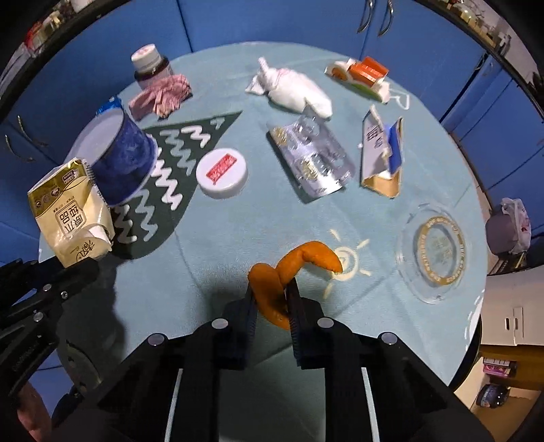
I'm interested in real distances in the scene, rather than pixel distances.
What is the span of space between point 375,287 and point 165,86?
26.6 centimetres

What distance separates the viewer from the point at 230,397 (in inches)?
4.26

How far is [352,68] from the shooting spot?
0.529 feet

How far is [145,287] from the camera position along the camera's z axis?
0.129 meters

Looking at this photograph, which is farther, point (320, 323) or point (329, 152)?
point (329, 152)

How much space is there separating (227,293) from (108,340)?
120 mm

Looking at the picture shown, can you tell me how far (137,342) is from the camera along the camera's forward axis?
0.118 metres

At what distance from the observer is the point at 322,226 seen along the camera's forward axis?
0.140 meters

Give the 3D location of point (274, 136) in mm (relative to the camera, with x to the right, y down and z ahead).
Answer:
(2, -73, 151)

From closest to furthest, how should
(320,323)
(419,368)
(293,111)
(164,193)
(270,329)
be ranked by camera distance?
(419,368), (320,323), (270,329), (164,193), (293,111)

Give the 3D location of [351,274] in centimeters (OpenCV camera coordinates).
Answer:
(5.3, 2.9, 13.1)

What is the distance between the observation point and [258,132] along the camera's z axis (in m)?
0.163

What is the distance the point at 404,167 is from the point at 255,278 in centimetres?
15.9

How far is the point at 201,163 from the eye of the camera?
0.465 ft

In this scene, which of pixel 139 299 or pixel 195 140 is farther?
pixel 195 140

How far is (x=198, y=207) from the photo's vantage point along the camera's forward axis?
0.476ft

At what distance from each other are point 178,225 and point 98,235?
0.060m

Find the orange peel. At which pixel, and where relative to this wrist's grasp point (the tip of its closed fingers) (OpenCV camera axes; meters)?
[292,269], offset (0.011, -0.015, -0.013)
